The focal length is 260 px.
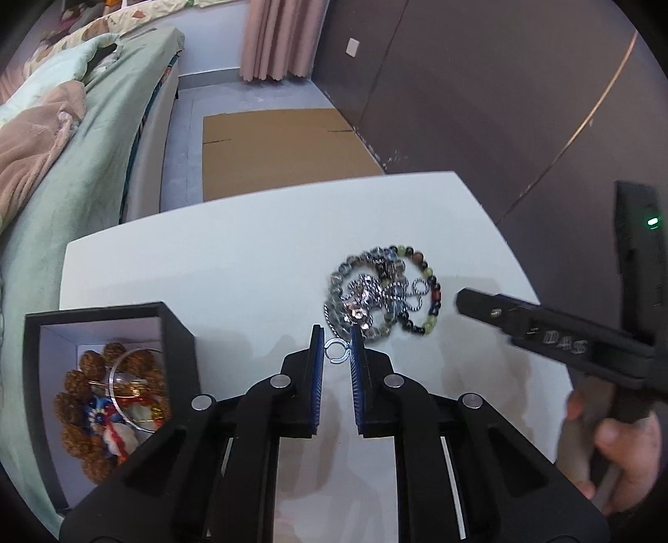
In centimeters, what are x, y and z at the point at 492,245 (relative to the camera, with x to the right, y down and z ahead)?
(17.6, -2.5, 24.6)

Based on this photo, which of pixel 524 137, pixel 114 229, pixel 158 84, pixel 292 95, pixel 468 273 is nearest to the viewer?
pixel 114 229

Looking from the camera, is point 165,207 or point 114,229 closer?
point 114,229

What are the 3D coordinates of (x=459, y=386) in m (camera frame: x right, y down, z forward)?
(0.096, 0.091, 0.165)

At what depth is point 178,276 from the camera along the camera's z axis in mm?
157

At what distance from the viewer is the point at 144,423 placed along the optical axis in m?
0.098

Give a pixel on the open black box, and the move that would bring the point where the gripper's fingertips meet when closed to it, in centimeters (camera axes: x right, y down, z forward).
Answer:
[175, 329], offset (-7.6, -0.5, -2.7)

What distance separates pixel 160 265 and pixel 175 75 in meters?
1.301

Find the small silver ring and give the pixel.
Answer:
[337, 352]

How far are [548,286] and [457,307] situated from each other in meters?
0.546

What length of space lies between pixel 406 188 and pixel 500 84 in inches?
21.77

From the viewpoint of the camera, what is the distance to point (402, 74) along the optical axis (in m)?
0.718

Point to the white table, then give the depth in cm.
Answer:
(234, 259), 17.4 cm

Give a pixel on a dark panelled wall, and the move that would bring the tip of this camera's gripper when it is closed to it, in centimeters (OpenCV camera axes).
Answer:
(479, 92), offset (39.8, -51.4, 36.3)

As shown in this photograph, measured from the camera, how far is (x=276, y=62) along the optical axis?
3.519 ft

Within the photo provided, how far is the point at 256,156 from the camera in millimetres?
875

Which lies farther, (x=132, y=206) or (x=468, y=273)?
(x=132, y=206)

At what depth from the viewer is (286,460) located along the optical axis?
11.9 centimetres

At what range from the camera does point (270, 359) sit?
0.486 feet

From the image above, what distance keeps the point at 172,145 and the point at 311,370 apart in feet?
3.719

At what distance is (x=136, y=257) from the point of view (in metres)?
0.153
